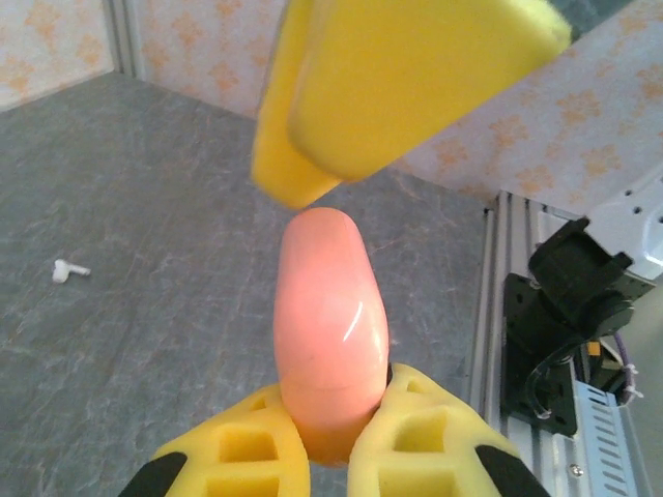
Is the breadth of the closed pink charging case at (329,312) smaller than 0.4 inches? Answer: No.
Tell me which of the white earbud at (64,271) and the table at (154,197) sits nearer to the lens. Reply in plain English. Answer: It looks like the white earbud is nearer.
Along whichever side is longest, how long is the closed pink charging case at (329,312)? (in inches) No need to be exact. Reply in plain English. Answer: It measures roughly 2 inches.
